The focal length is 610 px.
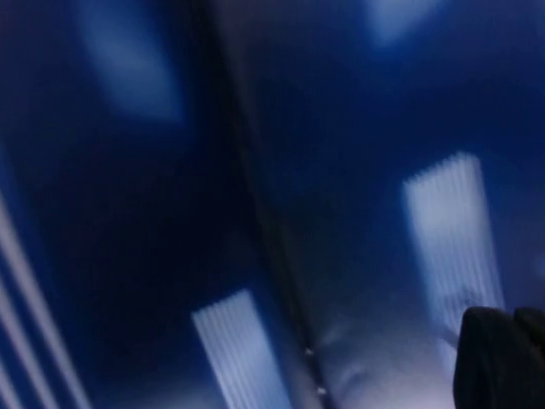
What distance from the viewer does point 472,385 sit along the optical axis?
0.10 meters

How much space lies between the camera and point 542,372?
3.41 inches

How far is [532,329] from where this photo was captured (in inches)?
3.97

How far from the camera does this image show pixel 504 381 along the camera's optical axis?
8.5cm

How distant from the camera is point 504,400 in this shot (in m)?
0.08

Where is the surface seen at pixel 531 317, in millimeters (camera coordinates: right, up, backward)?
(44, -19, -107)

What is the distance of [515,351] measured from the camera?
0.09 metres

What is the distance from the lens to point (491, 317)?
0.11m

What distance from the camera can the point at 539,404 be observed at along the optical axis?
7.9 cm

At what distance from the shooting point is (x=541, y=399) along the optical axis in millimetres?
80
